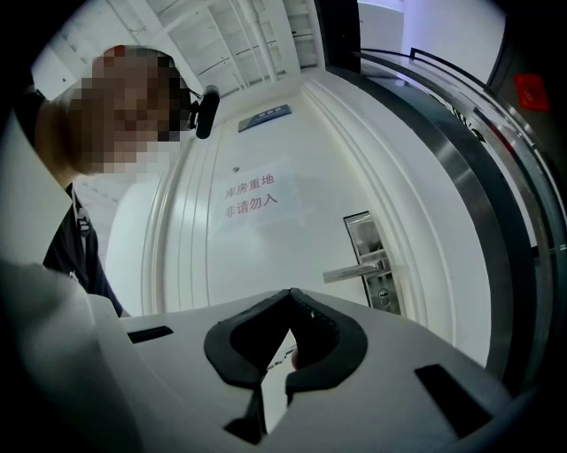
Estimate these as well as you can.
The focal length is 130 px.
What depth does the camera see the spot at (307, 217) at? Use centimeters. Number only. 33.3
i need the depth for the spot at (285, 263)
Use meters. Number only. 0.308
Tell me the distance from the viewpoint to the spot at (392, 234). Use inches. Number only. 9.5
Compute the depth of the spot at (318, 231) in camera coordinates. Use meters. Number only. 0.314
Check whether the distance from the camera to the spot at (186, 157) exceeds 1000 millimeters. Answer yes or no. no
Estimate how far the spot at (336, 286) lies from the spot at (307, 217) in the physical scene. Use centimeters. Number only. 17.5
